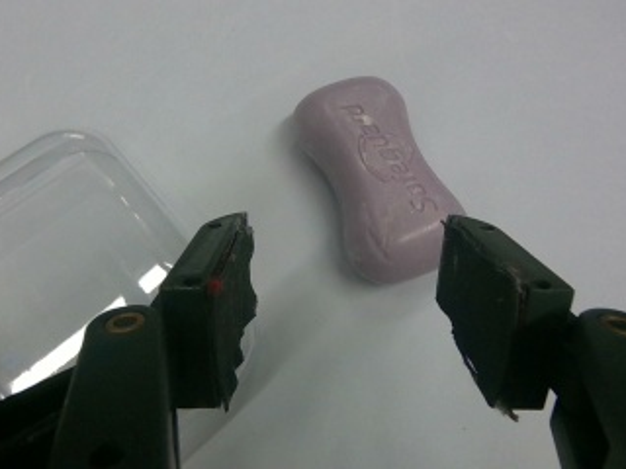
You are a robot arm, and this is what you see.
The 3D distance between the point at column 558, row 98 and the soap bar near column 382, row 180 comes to 12.9 cm.
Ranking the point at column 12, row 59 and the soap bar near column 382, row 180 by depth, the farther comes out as the point at column 12, row 59.
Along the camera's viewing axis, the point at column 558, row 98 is 22.5 cm out.
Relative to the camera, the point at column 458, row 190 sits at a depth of 20.1 cm.
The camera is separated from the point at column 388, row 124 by 17.6 cm.
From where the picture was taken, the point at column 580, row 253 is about 19.4 cm away.
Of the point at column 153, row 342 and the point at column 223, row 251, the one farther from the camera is the point at column 223, row 251.
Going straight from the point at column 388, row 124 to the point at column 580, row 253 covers 10.7 cm.
